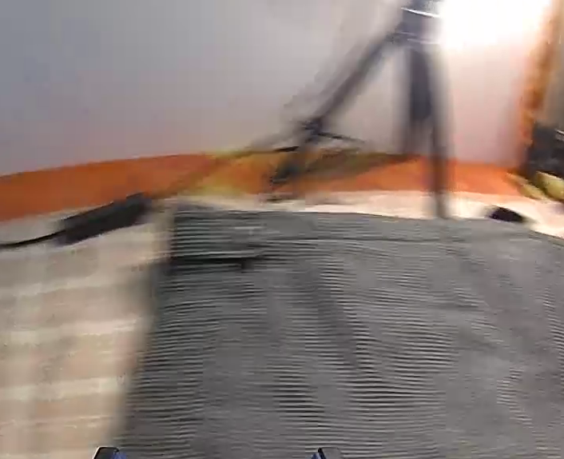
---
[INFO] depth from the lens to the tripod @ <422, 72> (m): 0.340
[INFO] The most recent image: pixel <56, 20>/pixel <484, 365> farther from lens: pixel <56, 20>
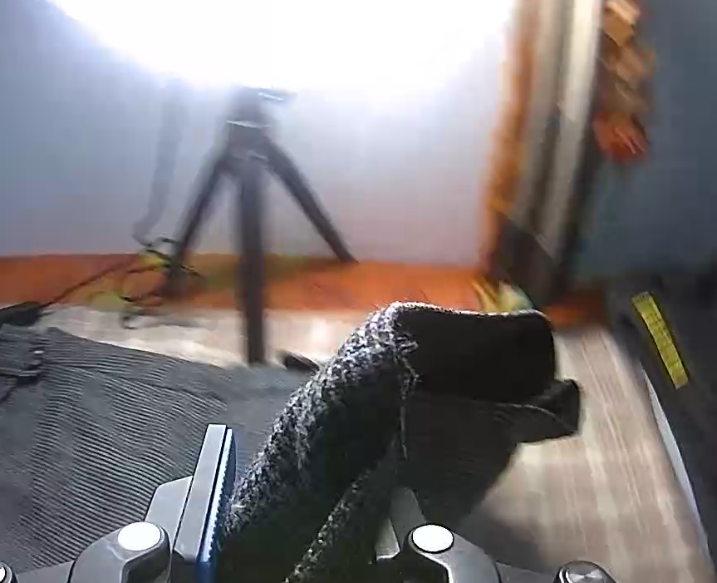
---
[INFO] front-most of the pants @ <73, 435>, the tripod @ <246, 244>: pants
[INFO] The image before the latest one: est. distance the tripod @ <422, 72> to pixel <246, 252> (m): 0.193
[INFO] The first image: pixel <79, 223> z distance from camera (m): 0.310
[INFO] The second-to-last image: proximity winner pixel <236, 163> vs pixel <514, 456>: pixel <514, 456>
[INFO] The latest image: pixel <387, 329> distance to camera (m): 0.108
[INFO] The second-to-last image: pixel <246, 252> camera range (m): 0.270
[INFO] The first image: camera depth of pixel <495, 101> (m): 0.477
